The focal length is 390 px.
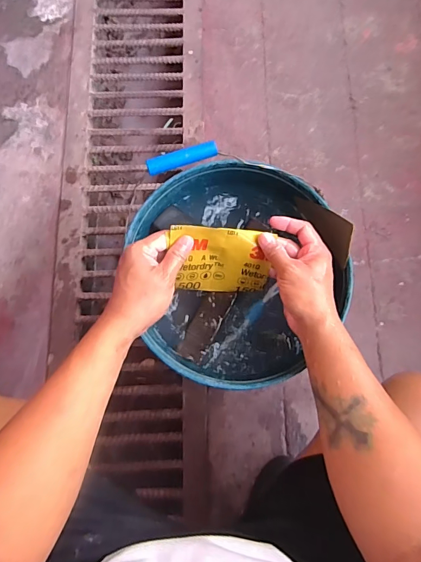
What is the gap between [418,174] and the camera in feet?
2.886

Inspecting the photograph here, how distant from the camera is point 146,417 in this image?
31.93 inches

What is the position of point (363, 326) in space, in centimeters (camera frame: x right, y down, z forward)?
(31.9, 9.2, 81.0)

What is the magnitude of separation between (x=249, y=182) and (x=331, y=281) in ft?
0.696

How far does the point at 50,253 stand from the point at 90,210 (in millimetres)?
130

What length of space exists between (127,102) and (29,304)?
60.2cm

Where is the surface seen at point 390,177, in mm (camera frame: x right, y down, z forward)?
(417, -240, 876)

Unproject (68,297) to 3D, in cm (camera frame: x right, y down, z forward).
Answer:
(-30.4, 3.3, 84.6)

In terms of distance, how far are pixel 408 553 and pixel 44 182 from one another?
0.904m

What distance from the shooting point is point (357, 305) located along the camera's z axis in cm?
81.8

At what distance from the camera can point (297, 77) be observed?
3.026 feet

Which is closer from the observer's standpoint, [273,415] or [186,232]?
[186,232]

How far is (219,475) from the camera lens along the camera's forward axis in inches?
31.28

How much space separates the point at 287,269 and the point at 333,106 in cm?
63.4

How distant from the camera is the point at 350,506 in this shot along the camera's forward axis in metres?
0.387

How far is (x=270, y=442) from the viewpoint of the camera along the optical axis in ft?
2.583

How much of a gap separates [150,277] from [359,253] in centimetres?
55.0

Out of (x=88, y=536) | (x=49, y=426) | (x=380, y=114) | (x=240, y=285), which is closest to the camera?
(x=49, y=426)

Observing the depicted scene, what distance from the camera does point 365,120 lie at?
895mm

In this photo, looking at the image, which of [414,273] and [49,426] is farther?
[414,273]

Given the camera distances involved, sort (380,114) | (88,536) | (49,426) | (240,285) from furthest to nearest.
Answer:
1. (380,114)
2. (240,285)
3. (88,536)
4. (49,426)

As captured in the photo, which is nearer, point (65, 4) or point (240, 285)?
point (240, 285)

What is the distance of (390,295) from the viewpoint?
825 millimetres
